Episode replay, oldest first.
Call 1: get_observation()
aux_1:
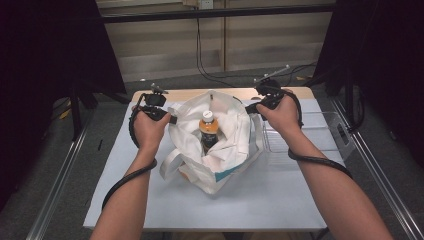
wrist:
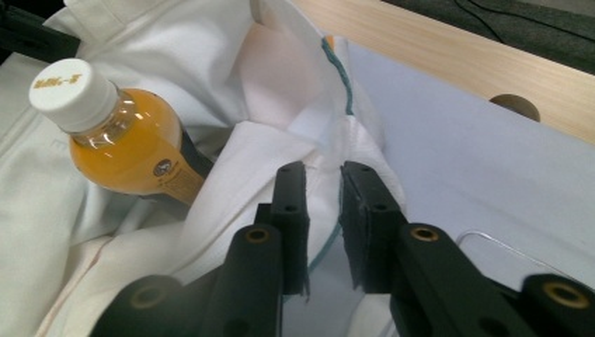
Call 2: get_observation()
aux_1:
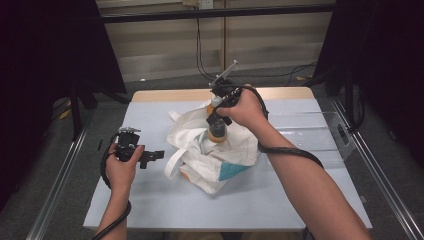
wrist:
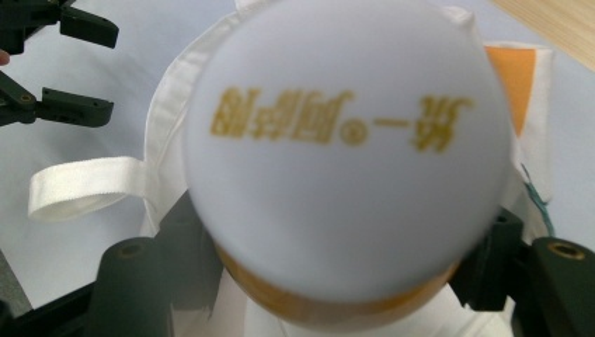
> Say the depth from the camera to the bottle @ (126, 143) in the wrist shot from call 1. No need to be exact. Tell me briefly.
Somewhere near 6 inches.
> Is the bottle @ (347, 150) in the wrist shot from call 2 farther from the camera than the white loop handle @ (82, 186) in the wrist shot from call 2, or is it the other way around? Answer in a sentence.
It would be the white loop handle.
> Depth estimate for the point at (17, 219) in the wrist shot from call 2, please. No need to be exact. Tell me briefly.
12 inches, roughly.
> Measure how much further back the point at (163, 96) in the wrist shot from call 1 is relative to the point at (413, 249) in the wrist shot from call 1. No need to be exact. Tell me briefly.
7 inches behind.
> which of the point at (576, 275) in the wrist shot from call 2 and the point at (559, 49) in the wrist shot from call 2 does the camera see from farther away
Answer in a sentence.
The point at (559, 49) in the wrist shot from call 2 is farther.
